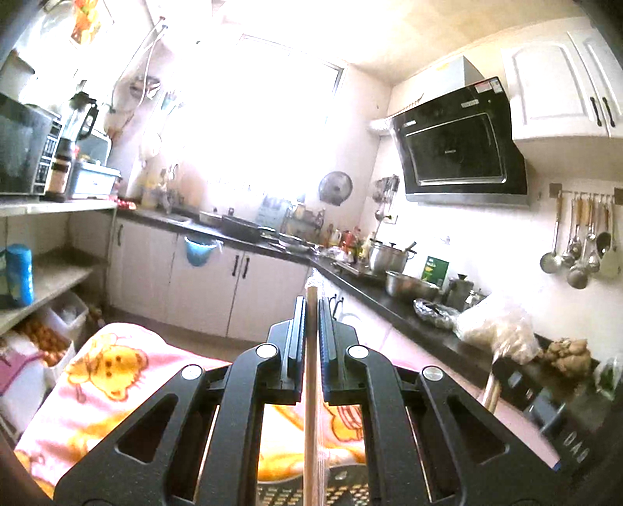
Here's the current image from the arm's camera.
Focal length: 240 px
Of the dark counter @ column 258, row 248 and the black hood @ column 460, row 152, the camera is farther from the dark counter.
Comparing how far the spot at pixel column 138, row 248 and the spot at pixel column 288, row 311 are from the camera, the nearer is the spot at pixel column 138, row 248.
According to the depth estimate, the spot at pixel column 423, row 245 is 1.40m from the camera.
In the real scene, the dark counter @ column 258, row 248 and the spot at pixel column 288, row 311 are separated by 0.46m, point to point.
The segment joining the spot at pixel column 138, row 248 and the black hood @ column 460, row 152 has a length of 1.86m.
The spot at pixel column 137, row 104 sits 1.09m from the camera.
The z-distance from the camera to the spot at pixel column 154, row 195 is 1.49m.
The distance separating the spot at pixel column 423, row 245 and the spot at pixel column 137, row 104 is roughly 2.14m.
